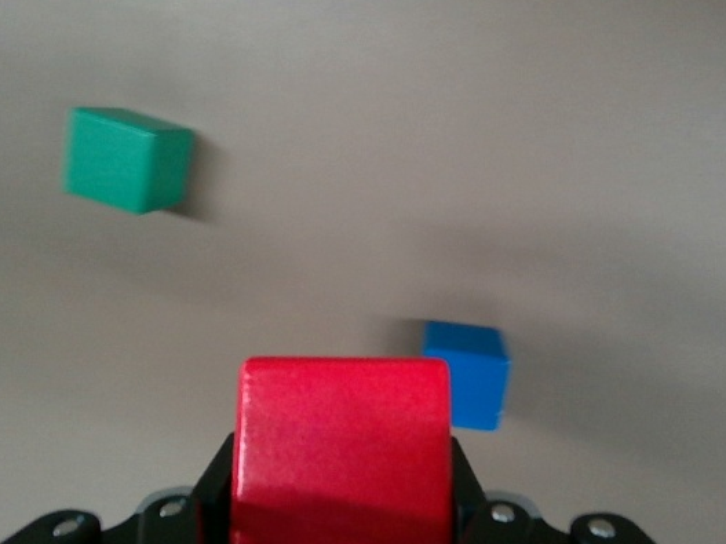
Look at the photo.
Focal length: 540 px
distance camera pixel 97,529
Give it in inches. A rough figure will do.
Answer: roughly 4 in
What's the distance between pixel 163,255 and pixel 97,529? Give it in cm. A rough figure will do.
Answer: roughly 27 cm
